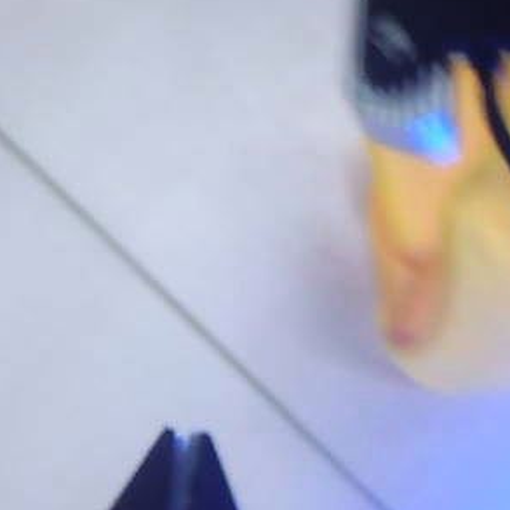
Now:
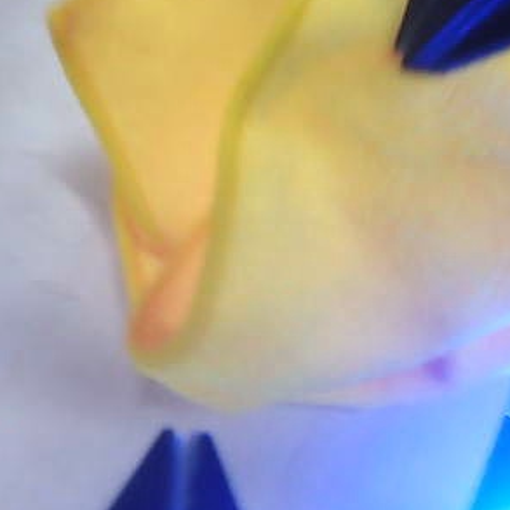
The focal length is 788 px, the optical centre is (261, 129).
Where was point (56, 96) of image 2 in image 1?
[334, 120]
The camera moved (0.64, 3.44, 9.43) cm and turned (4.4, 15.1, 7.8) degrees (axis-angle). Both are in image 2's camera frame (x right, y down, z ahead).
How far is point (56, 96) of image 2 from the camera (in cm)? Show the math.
In image 1: (334, 120)
Lens distortion: small
Without the rotation = (334, 120) rotated by (-4.4, -15.1, -7.8) degrees = (128, 185)
Parallax in y = 185 - 96 = 89 px
Pixels from centre = 185 - 129 = 56 px
Depth = (focal length * move down - pixels from centre * move ahead) / parallax = (788 * 3.44 - 56 * 9.43) / 89 = (2710.72 - 528.08) / 89 = 2182.64 / 89 = 24.5 cm
